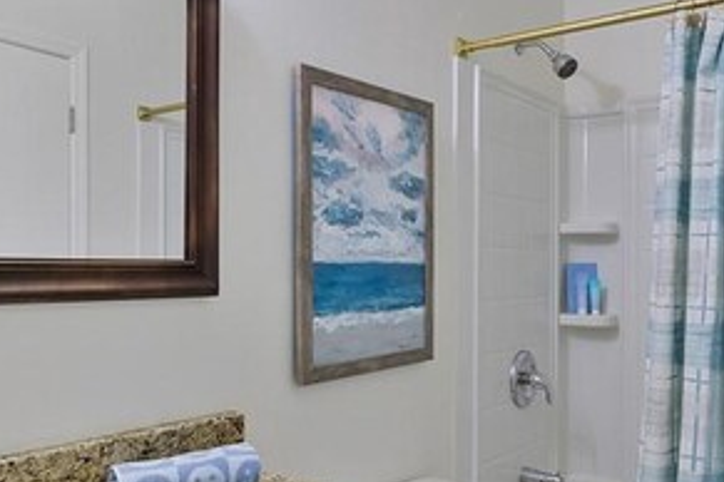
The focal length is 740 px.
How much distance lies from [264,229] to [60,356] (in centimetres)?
50

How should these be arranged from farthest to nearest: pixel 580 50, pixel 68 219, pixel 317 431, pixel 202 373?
pixel 580 50, pixel 317 431, pixel 202 373, pixel 68 219

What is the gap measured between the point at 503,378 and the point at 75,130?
157 centimetres

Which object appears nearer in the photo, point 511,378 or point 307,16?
point 307,16

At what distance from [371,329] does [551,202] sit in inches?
45.8

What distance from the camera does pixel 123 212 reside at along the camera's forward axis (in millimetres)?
1215

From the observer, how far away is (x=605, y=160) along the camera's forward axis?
2699mm

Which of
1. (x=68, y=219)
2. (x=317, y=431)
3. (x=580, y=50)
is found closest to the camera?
(x=68, y=219)

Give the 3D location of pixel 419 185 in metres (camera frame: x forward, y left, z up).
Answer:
(1.93, -0.15, 0.14)

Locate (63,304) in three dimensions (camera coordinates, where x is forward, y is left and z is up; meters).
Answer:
(1.12, 0.46, -0.10)

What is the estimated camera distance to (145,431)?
119 centimetres

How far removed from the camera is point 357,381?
171 centimetres

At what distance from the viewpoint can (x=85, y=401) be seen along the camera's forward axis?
3.73 ft

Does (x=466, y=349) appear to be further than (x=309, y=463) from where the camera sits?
Yes

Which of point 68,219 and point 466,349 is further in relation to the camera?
point 466,349

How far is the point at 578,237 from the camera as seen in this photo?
2.72 m

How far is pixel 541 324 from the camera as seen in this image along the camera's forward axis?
99.5 inches

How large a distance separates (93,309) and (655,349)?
1.20 m

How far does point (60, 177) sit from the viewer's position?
113cm

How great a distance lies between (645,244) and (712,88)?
1013 millimetres

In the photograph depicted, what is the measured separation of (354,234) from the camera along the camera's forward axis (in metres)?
1.70

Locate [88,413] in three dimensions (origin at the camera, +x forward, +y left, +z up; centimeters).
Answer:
(114, 43, -27)

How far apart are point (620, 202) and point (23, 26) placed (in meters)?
2.12
